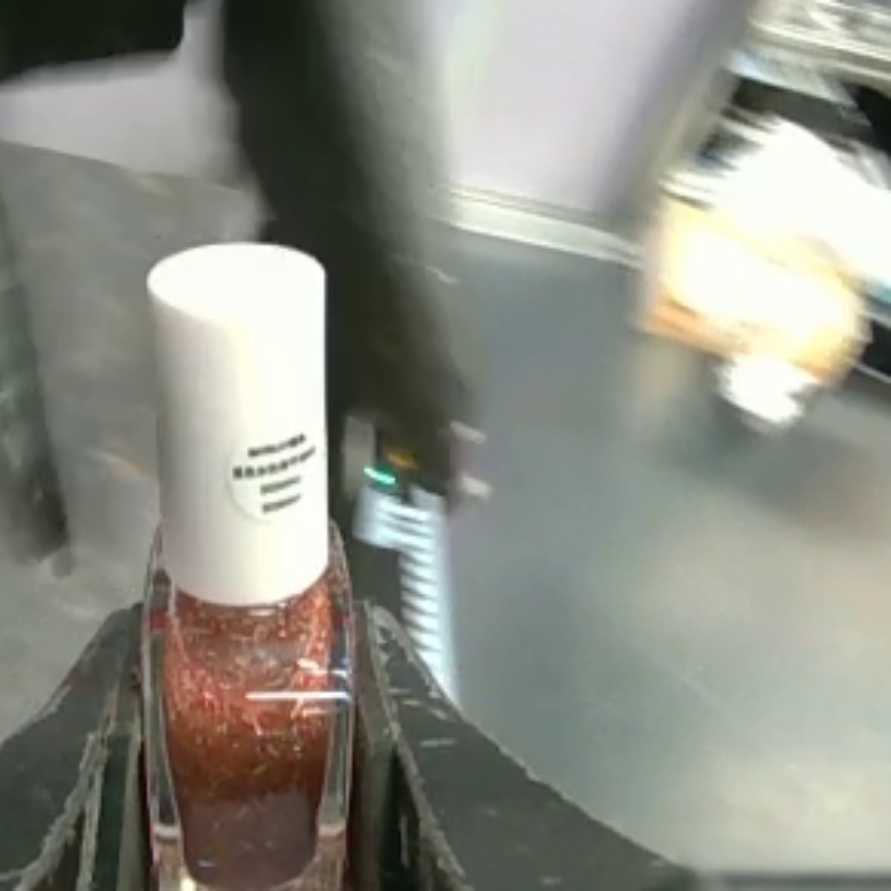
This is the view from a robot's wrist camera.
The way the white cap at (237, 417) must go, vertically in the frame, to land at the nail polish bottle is down.
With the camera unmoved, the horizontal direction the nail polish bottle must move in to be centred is right.
